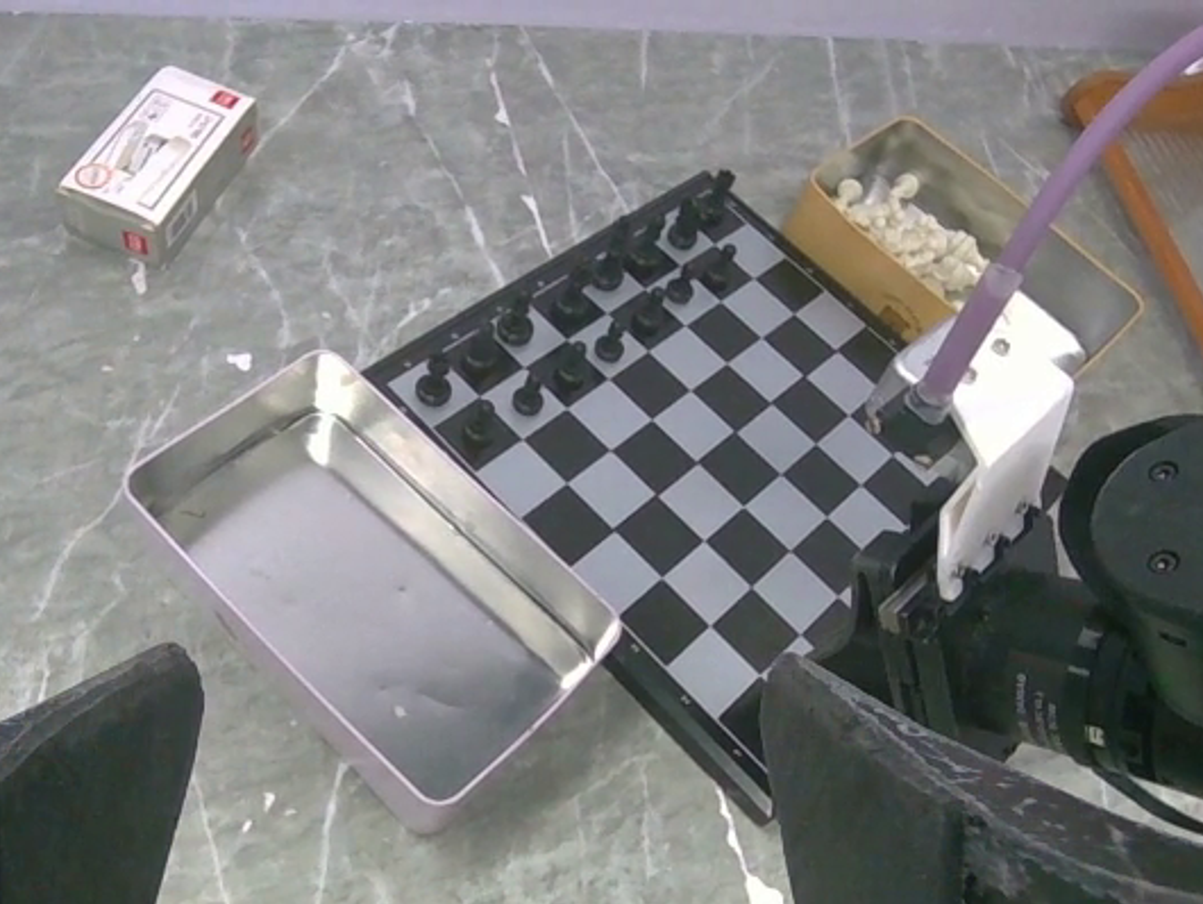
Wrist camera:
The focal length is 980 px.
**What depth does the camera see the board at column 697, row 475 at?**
Approx. 49.4 cm

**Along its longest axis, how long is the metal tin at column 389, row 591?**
Approx. 19.8 cm

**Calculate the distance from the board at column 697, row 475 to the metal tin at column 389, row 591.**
Approx. 16.6 cm

